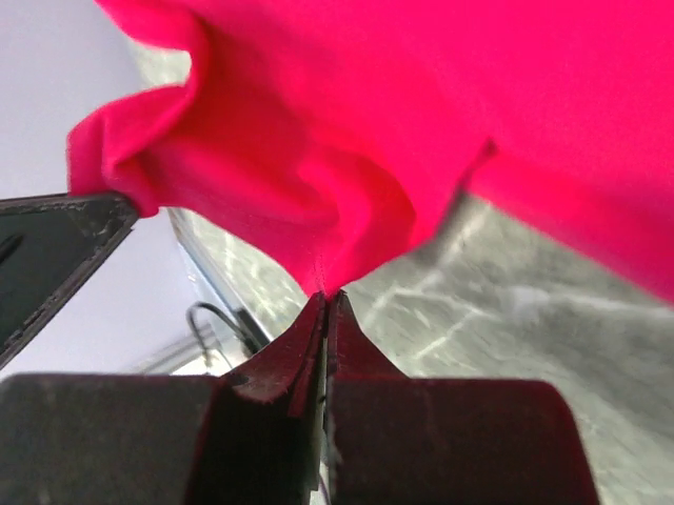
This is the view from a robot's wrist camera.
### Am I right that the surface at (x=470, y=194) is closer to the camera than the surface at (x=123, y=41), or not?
Yes.

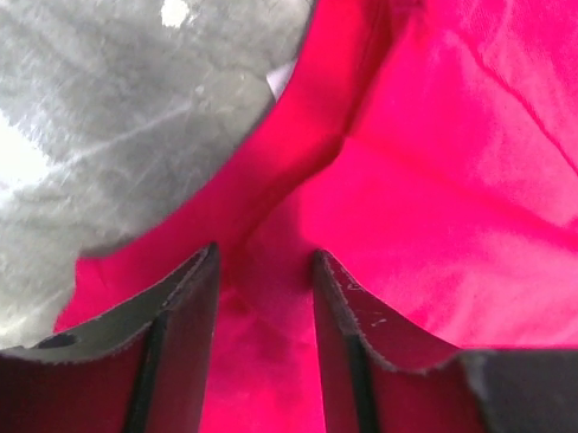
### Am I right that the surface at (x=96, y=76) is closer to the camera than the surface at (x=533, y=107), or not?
Yes.

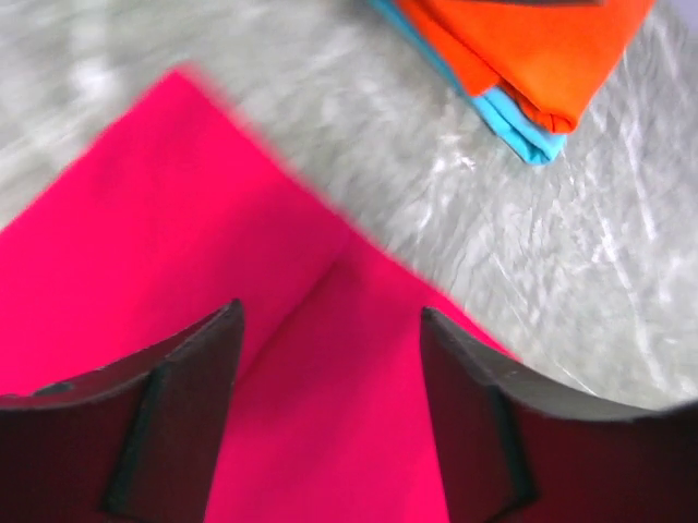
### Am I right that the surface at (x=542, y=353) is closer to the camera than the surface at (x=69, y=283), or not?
No.

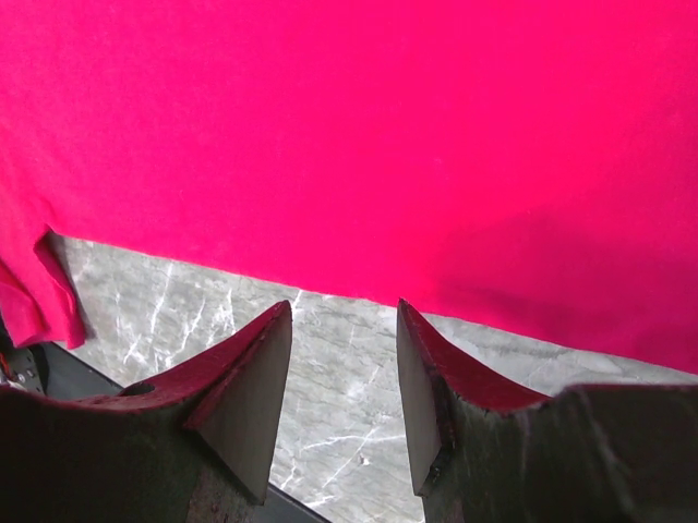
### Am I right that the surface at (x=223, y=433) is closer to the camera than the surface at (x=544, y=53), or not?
Yes.

